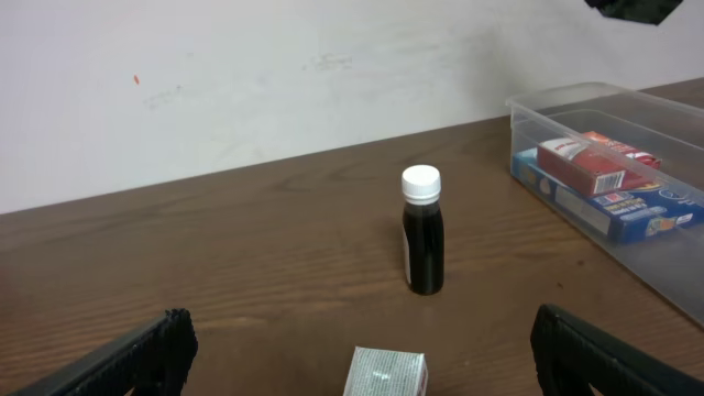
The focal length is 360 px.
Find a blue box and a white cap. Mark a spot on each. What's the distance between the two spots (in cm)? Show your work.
Blue box: at (631, 215), depth ≈ 29.5 cm
White cap: at (421, 175), depth ≈ 27.8 cm
Gap in the image plane ≈ 18.2 cm
Depth gap = 29.5 − 27.8 = 1.7 cm
Straight-line distance = √(gap in the image plane² + depth gap²) = √(18.2² + 1.7²) = 18.3 cm
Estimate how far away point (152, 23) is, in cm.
49.5
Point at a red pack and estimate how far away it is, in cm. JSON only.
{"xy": [568, 160], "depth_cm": 36.0}
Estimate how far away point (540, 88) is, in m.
0.64
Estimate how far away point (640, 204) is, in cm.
28.3
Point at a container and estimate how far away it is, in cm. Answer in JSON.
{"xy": [656, 124], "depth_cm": 37.7}
